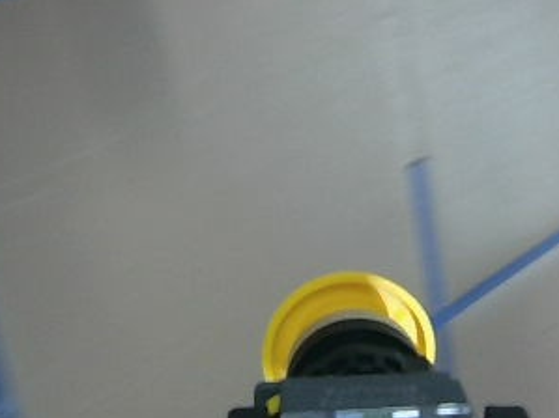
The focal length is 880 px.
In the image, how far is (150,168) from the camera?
14.48 inches

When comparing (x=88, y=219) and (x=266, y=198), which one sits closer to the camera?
(x=88, y=219)

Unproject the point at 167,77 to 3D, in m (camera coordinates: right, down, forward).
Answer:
(-0.047, -0.055, 0.366)

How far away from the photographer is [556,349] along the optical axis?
582mm

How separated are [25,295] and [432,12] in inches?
10.05

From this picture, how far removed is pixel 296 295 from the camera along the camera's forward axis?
0.208 meters

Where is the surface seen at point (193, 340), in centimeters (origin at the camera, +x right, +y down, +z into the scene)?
(-3.8, 5.8, 39.5)

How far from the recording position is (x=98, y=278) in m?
0.361

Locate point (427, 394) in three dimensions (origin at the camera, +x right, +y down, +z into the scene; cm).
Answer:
(2.5, 3.1, 14.9)

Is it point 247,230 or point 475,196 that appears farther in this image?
point 475,196

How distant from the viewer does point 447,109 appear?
1.569 feet

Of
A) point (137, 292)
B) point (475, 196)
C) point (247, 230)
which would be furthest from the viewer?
point (475, 196)

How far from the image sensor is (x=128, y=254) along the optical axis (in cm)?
36.8

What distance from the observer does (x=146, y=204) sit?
0.370 meters

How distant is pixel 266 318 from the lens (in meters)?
0.418

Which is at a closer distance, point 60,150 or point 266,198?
point 60,150

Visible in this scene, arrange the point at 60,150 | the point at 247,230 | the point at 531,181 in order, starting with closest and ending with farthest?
the point at 60,150, the point at 247,230, the point at 531,181

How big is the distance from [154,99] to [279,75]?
0.067 metres

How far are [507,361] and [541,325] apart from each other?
3.8cm

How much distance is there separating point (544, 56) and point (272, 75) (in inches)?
8.46

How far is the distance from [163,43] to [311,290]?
186mm

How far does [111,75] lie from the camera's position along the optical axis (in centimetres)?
35.0

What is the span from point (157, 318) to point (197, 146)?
0.076 meters
